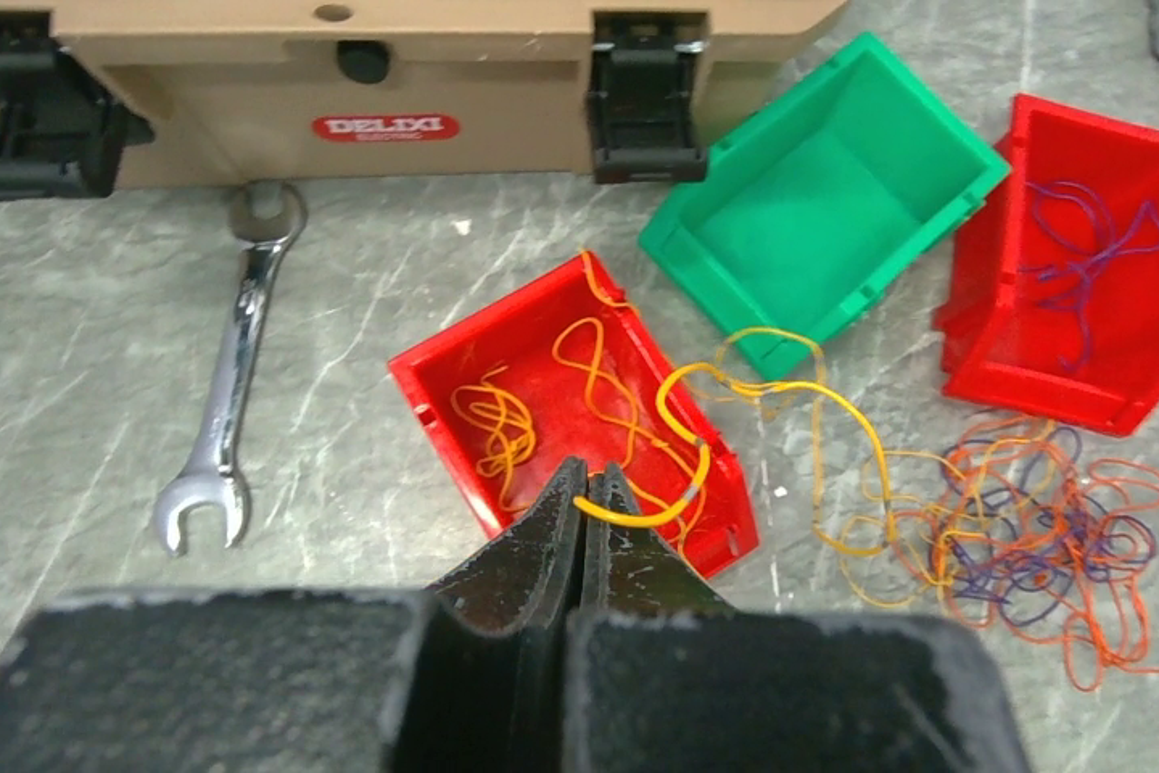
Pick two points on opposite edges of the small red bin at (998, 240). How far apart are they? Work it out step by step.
Actual span ≈ 18.2 cm
Edge pixels: (1046, 416), (1122, 123)
Span in the image = √((1122 − 1046)² + (416 − 123)²) = 303 px
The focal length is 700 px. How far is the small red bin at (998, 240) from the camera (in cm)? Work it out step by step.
Depth = focal length × actual span ÷ span in the image = 700 × 18.2 ÷ 303 = 42.0 cm
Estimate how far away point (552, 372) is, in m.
0.422
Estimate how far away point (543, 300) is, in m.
0.362
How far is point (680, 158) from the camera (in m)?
0.298
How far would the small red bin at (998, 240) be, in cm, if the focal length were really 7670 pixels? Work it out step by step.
Depth = focal length × actual span ÷ span in the image = 7670 × 18.2 ÷ 303 = 460.7 cm
